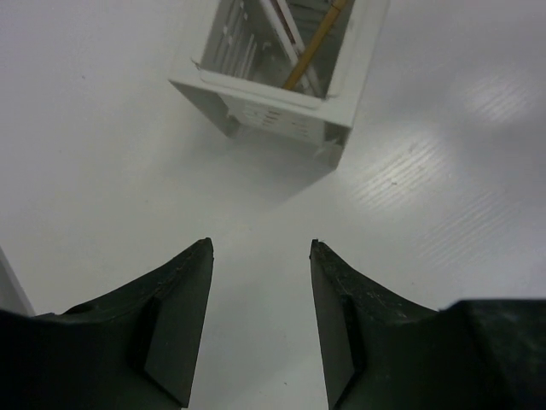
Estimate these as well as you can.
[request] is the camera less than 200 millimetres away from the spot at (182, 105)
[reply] No.
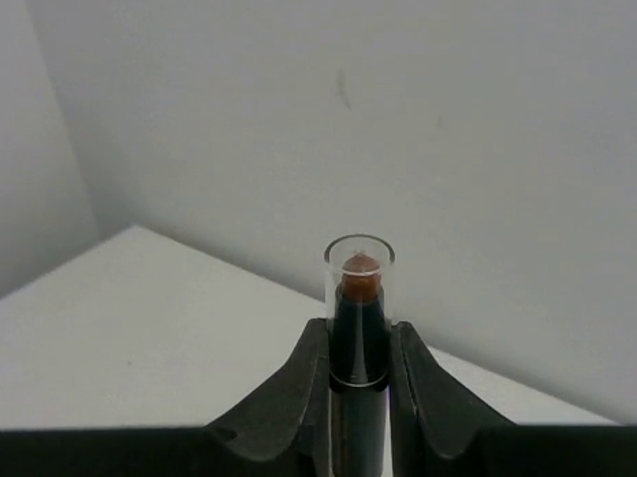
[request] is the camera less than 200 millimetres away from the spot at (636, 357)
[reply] No.
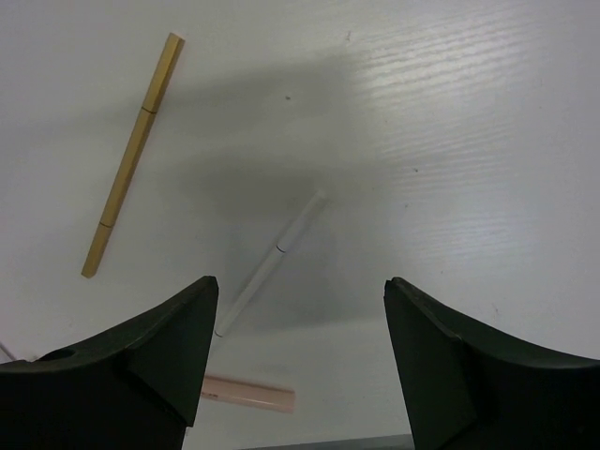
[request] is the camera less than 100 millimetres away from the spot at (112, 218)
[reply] No.
